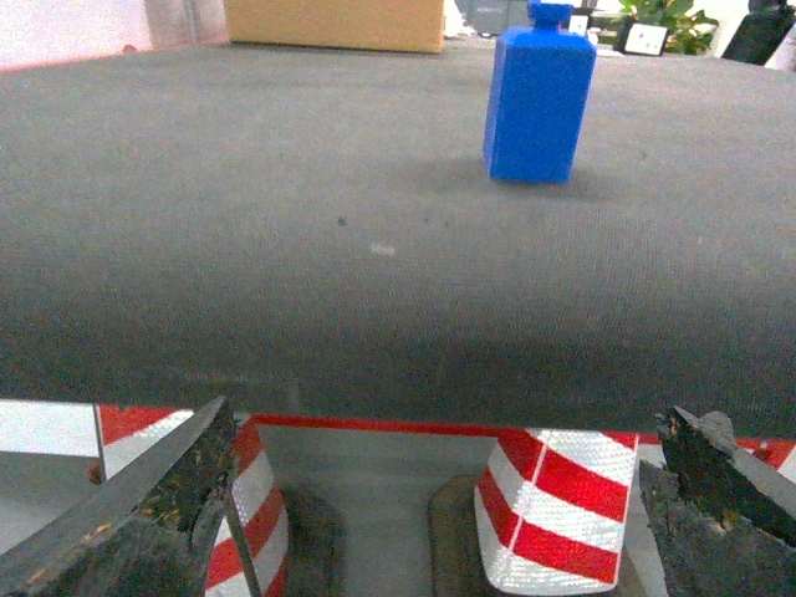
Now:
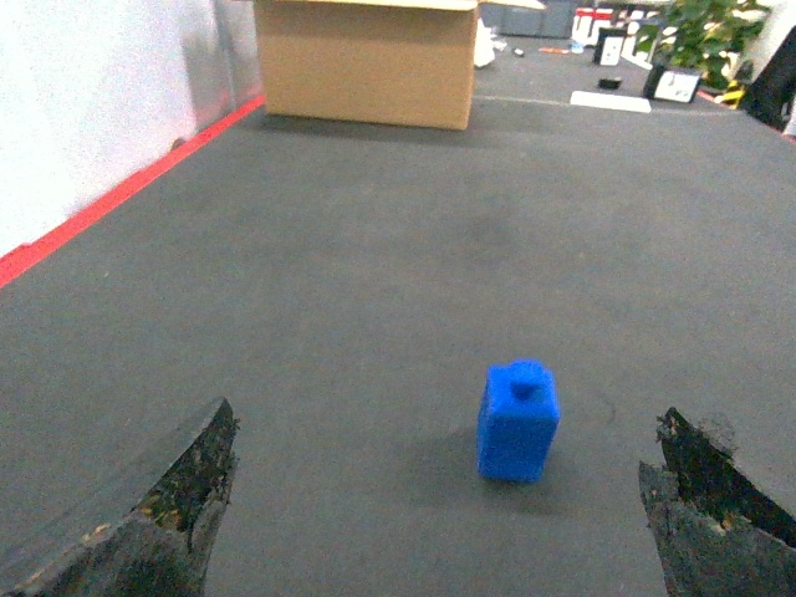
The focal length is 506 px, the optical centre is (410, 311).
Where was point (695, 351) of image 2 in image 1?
[720, 135]
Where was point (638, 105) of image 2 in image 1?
[610, 53]
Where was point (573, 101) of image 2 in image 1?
hidden
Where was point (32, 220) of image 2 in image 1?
out of view
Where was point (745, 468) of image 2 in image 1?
on the gripper
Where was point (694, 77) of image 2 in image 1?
[662, 29]
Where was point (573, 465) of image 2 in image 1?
[607, 176]
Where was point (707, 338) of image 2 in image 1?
[729, 132]
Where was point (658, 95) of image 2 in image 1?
[629, 48]
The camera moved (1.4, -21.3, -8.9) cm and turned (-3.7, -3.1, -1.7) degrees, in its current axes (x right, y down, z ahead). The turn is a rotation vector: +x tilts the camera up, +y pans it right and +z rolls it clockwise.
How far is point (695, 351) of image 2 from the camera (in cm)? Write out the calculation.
Match in image 1: (720, 135)
Lens distortion: small
Corrected for the turn = (720, 135) rotated by (3.7, 3.1, 1.7) degrees = (774, 101)
Disparity in y = 101 − 351 = -250 px
Pixels from centre = 101 − 311 = -210 px
Depth = (focal length × move down − pixels from centre × move ahead) / disparity = (506 × (-21.3) − (-210) × (-8.9)) / (-250) = (-10777.8 − 1869) / (-250) = -12646.8 / (-250) = 50.6 cm
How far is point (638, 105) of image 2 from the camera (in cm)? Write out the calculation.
Match in image 1: (610, 53)
Lens distortion: small
Corrected for the turn = (610, 53) rotated by (3.7, 3.1, 1.7) degrees = (659, 10)
Disparity in y = 10 − 105 = -95 px
Pixels from centre = 10 − 311 = -301 px
Depth = (focal length × move down − pixels from centre × move ahead) / disparity = (506 × (-21.3) − (-301) × (-8.9)) / (-95) = (-10777.8 − 2678.9) / (-95) = -13456.7 / (-95) = 141.6 cm
